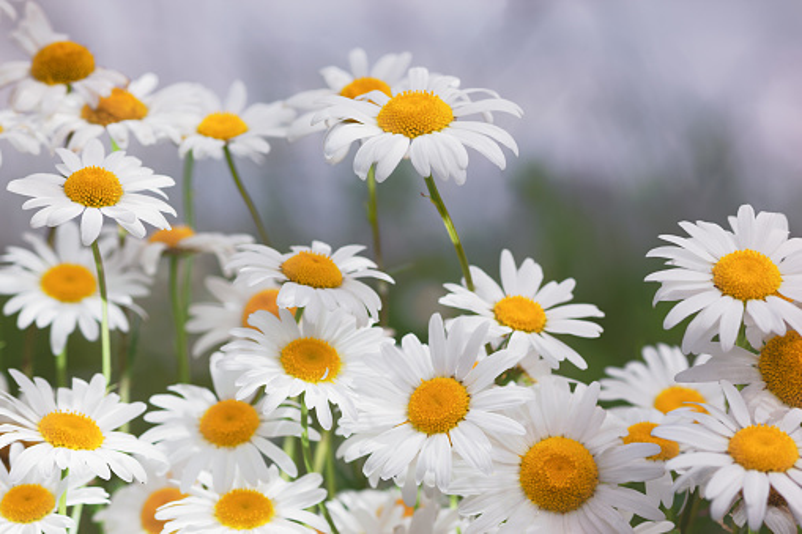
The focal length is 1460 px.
**Question:** is the yellow flower center at (x=558, y=474) thinner than 0.3 in across
True or false?
**Answer:** false

**Question:** real length of the daisy flower facing camera at (x=96, y=192)? Tell me briefly.
**Answer:** around 1.8 in

**Question:** Say the depth of the yellow flower center at (x=558, y=474). Tell me briefly.
**Answer:** The camera is 15.7 in from the yellow flower center at (x=558, y=474).

**Question:** What's your best estimate of how long the daisy flower at (x=416, y=128) is? Tell me briefly.
**Answer:** It's 2.3 in long.

**Question:** The length of the flower disc floret at (x=763, y=449) is what? Tell me briefly.
**Answer:** 0.7 in end to end.

